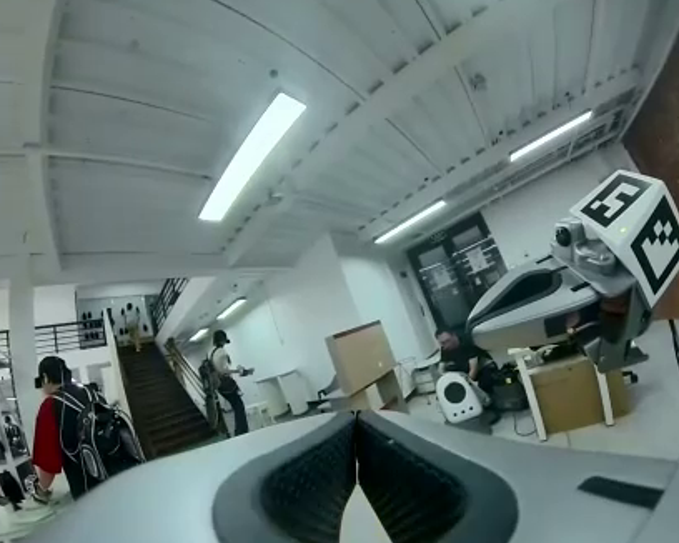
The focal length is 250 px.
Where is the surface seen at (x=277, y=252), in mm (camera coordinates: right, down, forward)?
(-987, -310, 3917)

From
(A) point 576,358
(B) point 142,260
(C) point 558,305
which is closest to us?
(C) point 558,305

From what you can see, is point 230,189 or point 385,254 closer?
point 230,189

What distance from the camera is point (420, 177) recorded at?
324.2cm

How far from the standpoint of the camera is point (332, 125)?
1959 mm

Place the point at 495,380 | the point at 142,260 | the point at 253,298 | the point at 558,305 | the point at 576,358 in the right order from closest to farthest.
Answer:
the point at 558,305 < the point at 576,358 < the point at 495,380 < the point at 142,260 < the point at 253,298

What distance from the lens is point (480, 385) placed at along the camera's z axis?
2205 mm

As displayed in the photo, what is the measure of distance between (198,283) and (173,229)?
1.660m

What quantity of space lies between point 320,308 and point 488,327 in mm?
3756

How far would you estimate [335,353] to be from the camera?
95.29 inches

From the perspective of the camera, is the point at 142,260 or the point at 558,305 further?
the point at 142,260

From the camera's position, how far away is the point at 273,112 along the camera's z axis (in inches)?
48.55

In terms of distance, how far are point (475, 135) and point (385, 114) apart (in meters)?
1.623

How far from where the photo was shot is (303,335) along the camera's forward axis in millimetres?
4098

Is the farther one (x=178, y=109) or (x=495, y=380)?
(x=495, y=380)

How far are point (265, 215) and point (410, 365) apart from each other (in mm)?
3009

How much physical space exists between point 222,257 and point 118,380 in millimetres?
2800

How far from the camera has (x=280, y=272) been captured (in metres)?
4.427

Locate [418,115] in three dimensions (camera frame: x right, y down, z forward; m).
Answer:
(0.732, -1.484, 2.125)

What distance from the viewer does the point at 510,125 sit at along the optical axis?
253.2cm

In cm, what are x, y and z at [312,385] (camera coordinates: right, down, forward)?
(-47.7, 193.9, 399.1)

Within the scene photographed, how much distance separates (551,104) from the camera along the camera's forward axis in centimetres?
220.4

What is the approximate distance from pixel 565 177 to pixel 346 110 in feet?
14.469
